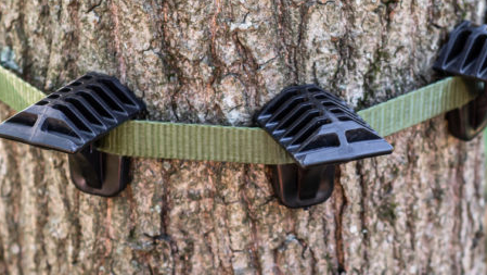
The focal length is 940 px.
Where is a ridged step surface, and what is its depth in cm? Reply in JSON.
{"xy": [319, 127], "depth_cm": 63.1}
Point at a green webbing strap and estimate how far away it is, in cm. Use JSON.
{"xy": [209, 135], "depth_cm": 69.0}
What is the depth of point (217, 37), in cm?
69.3
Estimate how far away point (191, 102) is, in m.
0.705
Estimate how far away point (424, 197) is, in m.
0.796
